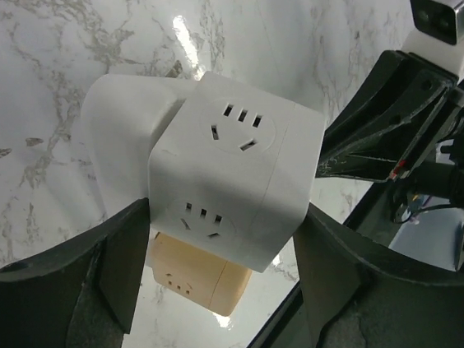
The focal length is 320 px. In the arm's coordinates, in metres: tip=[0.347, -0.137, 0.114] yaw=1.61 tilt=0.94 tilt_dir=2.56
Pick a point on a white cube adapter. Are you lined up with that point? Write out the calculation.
White cube adapter: pixel (233, 160)
Going straight down, the gripper lands at: (219, 204)
Gap right in the picture ~ -0.011 m (measured parallel to the ground, though from here the point appears right of the landing spot)
Gap up in the picture ~ 0.024 m
Picture right, in the arm's axes = (cos(yaw), sin(yaw)) = (cos(1.61), sin(1.61)) = (-0.039, 0.999)
Picture up, in the arm's axes = (-sin(yaw), cos(yaw)) = (-0.999, -0.039)
Move = gap right * picture right + gap up * picture up = -0.011 * (-0.039, 0.999) + 0.024 * (-0.999, -0.039) = (-0.024, -0.012) m
Target = tip + move = (0.347, -0.137) + (-0.024, -0.012) = (0.323, -0.149) m
Length of the move = sqrt((-0.024)**2 + (-0.012)**2) = 0.027 m
Lined up (within 0.02 m)? 0.027 >= 0.02, so no
